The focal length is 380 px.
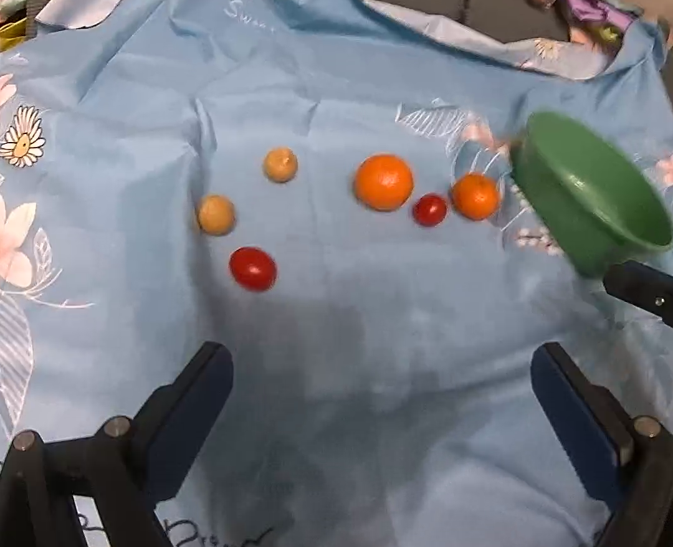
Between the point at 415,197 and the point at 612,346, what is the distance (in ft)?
0.736

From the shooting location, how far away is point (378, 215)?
299mm

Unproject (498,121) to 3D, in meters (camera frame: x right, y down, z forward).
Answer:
(0.217, -0.204, 0.452)

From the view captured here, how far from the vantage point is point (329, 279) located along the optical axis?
0.251 m

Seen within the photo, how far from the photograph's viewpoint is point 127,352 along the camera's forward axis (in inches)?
7.28

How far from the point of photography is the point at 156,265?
21.6cm

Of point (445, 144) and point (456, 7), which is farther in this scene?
point (456, 7)

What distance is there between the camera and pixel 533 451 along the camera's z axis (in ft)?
0.650

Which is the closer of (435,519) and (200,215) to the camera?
(435,519)

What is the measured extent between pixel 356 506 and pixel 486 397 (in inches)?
3.88

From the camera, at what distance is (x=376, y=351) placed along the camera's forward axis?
22.7cm

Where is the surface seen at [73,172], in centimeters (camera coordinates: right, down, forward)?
(-20.7, -7.1, 23.7)

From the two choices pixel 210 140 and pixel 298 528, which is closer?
pixel 298 528

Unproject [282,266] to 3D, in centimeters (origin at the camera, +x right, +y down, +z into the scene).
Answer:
(-3.5, -0.4, 24.9)

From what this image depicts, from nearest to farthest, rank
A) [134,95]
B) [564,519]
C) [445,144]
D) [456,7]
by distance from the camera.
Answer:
[564,519] < [134,95] < [445,144] < [456,7]

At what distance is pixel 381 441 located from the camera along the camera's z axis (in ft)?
0.613

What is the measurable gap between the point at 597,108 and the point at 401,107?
22.74 inches

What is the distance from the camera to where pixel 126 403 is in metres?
0.169

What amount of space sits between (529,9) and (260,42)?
1.814 feet

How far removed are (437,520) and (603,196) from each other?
0.429 m

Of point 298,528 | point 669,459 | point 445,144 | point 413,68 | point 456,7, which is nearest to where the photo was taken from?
point 669,459

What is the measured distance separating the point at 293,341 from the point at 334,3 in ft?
1.656

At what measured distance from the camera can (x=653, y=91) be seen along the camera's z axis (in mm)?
564
